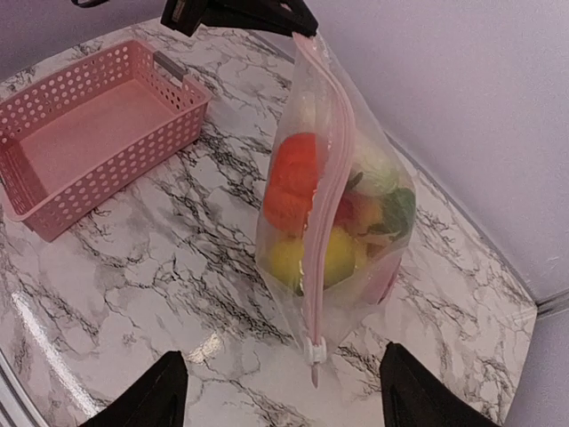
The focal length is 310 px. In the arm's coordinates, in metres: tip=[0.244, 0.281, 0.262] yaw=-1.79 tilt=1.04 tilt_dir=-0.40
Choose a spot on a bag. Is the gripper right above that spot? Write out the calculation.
Bag: pixel (329, 151)
Going straight down, the gripper lands at: (215, 372)
Offset right in the image ≈ 0.041 m
Offset up in the image ≈ 0.126 m
Image right, in the arm's axes = (cos(yaw), sin(yaw)) = (cos(-1.79), sin(-1.79)) = (-0.217, -0.976)
Image up, in the arm's axes = (-sin(yaw), cos(yaw)) = (0.976, -0.217)
Move = offset right × image right + offset up × image up = 0.041 × (-0.217, -0.976) + 0.126 × (0.976, -0.217) = (0.114, -0.067) m
Goal = tip + move = (0.244, 0.281) + (0.114, -0.067) = (0.358, 0.214) m
Length of the move = √(0.114² + (-0.067)²) = 0.132 m
Lined up (within 0.02 m)? 0.132 ≥ 0.02, so no
